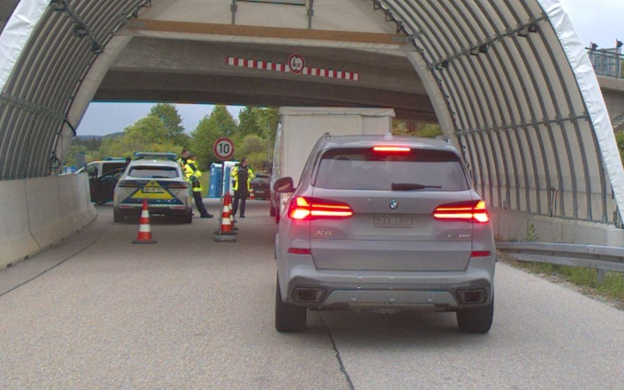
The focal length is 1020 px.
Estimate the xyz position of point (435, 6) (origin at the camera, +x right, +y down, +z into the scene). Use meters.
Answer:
(2.75, -4.01, 22.64)

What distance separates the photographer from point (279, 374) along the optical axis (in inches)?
302

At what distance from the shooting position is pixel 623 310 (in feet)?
35.8

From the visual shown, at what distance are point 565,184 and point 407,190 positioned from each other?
1166 centimetres

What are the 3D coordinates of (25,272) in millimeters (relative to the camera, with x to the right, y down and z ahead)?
(-3867, 991, 14559)

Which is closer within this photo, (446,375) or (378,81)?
(446,375)

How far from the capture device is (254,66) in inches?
1516

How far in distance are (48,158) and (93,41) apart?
10.3 feet

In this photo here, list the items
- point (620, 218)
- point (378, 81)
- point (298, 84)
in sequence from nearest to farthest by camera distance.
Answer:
point (620, 218) → point (378, 81) → point (298, 84)

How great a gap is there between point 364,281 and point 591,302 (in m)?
4.13

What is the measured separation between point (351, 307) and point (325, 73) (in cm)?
3194

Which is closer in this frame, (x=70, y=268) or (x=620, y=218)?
(x=70, y=268)

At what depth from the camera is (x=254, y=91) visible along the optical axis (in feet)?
146

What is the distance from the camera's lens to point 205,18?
25.8 m

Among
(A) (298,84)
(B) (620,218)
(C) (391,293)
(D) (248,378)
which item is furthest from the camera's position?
(A) (298,84)

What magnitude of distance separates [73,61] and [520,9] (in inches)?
379

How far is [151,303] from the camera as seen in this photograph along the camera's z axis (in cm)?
1128

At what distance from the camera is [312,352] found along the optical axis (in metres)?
8.46

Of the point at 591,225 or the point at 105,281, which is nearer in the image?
the point at 105,281

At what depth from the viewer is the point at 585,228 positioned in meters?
17.6

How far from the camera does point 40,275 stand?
14148 millimetres

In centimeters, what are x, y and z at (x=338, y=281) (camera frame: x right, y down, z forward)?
(22, 68, 847)

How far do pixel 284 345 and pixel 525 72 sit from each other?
12442 mm
